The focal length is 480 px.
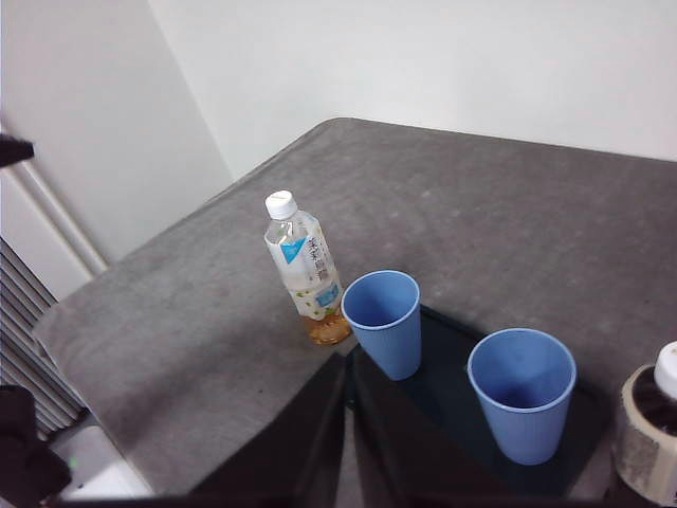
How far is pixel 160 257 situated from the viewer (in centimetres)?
87.6

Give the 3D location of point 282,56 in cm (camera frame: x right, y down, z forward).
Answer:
(-15.3, -47.0, 114.7)

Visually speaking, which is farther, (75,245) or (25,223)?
(75,245)

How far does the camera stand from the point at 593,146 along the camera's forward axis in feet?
2.550

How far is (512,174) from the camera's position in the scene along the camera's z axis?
78.7 cm

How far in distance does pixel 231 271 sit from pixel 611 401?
56.4 centimetres

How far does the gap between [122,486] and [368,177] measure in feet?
2.033

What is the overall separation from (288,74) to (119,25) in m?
0.569

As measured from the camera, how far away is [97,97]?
1378 mm

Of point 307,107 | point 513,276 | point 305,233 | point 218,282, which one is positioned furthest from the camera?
point 307,107

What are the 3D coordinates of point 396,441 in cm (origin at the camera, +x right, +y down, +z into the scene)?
(0.8, 3.1, 7.9)

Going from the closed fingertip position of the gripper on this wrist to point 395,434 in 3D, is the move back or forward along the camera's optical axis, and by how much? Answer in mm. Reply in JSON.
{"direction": "back", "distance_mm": 42}

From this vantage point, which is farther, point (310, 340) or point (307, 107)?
point (307, 107)

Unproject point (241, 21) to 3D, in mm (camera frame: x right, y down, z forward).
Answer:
(-256, -561, 1165)

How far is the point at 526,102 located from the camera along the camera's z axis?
80.8 centimetres

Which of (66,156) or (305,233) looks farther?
(66,156)

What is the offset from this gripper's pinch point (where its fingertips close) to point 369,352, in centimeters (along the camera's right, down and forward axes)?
(2.3, 7.8, 38.8)

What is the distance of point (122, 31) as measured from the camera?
1.365 m

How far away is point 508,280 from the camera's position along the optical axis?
0.614m

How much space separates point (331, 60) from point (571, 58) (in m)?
0.516

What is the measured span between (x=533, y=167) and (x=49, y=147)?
4.109 feet

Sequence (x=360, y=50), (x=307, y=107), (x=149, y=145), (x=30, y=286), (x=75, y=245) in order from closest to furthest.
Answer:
(x=360, y=50)
(x=307, y=107)
(x=30, y=286)
(x=75, y=245)
(x=149, y=145)

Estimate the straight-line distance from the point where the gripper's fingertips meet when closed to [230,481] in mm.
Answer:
57

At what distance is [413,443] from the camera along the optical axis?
78mm

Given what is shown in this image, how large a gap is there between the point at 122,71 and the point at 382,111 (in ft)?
2.768

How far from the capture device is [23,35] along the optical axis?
1203mm

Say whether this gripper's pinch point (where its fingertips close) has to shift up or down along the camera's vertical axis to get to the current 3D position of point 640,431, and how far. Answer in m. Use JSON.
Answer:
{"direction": "down", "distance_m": 0.076}
